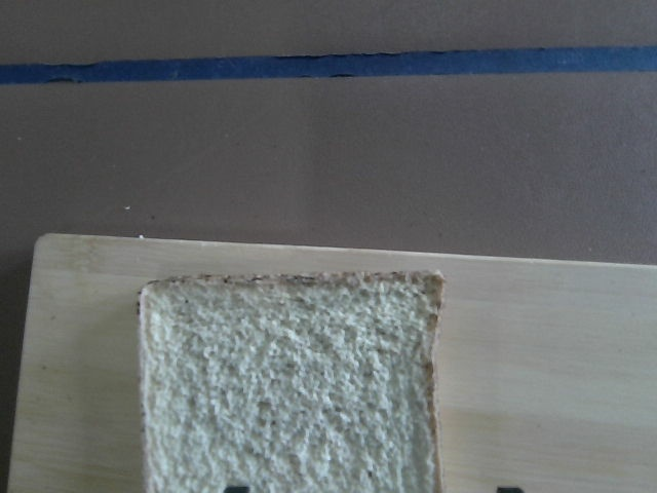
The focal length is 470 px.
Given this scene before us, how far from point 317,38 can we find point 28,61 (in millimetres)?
144

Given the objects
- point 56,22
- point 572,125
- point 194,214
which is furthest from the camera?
point 56,22

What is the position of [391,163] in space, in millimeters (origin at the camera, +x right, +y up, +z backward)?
(26, 34, -197)

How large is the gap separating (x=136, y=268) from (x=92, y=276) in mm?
19

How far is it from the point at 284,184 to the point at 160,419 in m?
0.103

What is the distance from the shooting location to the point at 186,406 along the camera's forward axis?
0.553ft

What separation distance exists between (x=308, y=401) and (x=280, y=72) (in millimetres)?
139

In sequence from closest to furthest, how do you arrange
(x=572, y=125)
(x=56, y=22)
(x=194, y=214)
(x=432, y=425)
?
(x=432, y=425)
(x=572, y=125)
(x=194, y=214)
(x=56, y=22)

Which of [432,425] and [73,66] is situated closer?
[432,425]

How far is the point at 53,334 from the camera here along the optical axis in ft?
0.641

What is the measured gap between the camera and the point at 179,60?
8.60 inches

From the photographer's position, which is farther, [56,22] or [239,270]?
[56,22]

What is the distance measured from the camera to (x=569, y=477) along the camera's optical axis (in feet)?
0.533

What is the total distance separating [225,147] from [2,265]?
0.387 ft

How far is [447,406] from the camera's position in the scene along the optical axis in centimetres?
17.2

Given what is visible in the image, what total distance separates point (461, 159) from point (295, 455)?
0.129 metres

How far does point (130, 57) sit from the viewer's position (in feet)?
0.729

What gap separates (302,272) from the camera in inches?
7.36

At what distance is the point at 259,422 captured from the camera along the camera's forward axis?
16.5 centimetres

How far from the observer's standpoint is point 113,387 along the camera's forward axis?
0.189 metres

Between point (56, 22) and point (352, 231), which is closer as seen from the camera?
point (352, 231)

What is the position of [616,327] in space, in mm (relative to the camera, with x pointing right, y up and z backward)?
(100, -29, -166)

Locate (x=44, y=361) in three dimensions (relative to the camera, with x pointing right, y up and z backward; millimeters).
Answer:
(-117, -48, -195)
